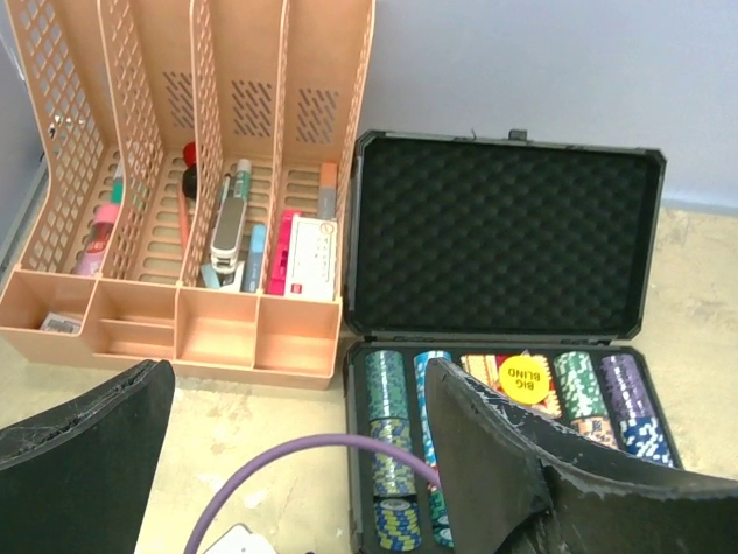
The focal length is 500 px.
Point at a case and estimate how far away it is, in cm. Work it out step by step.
Location: (503, 226)
Edge pixels: (344, 299), (644, 299)
Span in the image = 644 − 344 = 300 px
Physical span ≈ 33.7 cm
Depth = focal length × physical span / span in the image = 500 × 33.7 / 300 = 56.2 cm
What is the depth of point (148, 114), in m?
0.591
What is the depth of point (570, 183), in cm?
53.8
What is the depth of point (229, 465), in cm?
50.1
